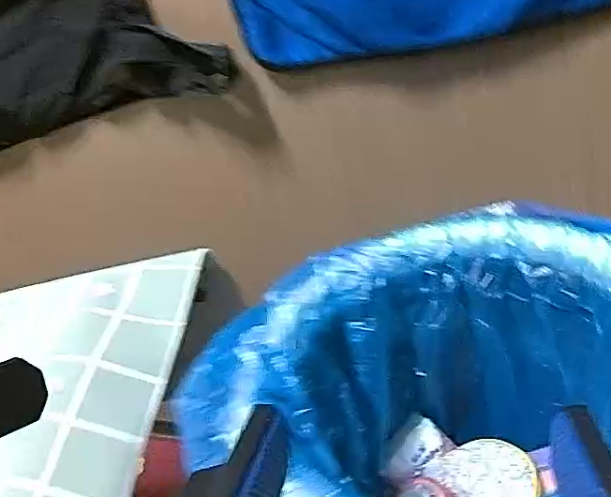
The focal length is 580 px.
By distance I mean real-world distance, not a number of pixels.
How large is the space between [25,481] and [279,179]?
36.4 cm

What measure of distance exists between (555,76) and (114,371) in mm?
389

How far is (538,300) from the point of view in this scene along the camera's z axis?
1.034 feet

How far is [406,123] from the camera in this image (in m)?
0.48

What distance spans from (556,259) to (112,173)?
0.49 m

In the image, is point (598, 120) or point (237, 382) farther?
point (598, 120)

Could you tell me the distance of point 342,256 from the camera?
351mm

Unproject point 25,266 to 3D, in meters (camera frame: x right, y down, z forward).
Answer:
(-0.423, 0.024, 0.792)

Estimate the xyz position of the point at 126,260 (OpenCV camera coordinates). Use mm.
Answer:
(-226, 13, 698)

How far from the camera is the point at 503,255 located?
324 mm

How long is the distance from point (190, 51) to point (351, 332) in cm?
29.8

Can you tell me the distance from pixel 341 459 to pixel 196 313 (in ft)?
0.54

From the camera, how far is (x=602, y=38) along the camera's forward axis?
1.250 ft

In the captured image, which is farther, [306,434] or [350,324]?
[350,324]

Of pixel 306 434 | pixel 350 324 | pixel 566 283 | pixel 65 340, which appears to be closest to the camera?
pixel 306 434

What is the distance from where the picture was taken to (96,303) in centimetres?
40.5

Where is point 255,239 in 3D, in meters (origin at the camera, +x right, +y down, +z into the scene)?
(-0.053, -0.009, 0.606)

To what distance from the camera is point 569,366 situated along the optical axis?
0.31 meters

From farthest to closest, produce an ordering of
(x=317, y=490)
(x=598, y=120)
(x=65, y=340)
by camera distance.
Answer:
(x=598, y=120)
(x=65, y=340)
(x=317, y=490)

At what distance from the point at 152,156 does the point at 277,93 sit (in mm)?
168

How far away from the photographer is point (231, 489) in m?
0.09

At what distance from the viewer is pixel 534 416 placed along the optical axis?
1.172 feet

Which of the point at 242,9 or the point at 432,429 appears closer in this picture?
the point at 432,429
